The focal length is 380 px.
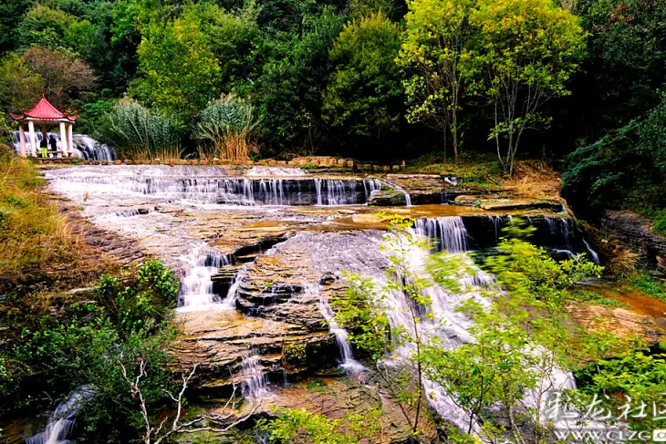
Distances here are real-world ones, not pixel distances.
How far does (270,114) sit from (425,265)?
1451 cm

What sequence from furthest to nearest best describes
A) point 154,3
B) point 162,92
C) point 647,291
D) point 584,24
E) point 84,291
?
point 154,3, point 162,92, point 584,24, point 647,291, point 84,291

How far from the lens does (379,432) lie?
12.1 ft

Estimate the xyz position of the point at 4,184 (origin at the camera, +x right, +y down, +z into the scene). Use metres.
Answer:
(-5.36, -0.61, 6.10)

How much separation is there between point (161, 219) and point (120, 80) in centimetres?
2386

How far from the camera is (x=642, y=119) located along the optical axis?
1072 cm

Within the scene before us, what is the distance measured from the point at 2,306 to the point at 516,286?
16.4ft

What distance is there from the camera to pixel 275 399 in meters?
3.98

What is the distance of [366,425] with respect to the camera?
377 cm

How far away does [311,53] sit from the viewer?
15727 mm

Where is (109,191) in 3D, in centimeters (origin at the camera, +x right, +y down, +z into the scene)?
(-621, -87, 1047)

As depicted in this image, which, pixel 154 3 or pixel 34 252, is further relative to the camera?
pixel 154 3

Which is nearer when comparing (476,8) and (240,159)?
(476,8)

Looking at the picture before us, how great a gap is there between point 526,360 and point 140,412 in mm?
3262

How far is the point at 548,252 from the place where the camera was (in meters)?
8.09

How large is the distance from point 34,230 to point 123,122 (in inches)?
459

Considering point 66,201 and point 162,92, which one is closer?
point 66,201

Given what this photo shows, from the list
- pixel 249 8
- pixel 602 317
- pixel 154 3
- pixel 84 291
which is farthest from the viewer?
pixel 154 3

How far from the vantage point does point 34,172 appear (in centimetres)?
856

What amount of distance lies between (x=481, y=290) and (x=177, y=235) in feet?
17.6

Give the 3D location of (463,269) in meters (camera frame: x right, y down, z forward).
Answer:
(1.02, 0.37, 3.02)

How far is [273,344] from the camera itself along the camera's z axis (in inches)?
172

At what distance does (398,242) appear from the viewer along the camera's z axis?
127 inches
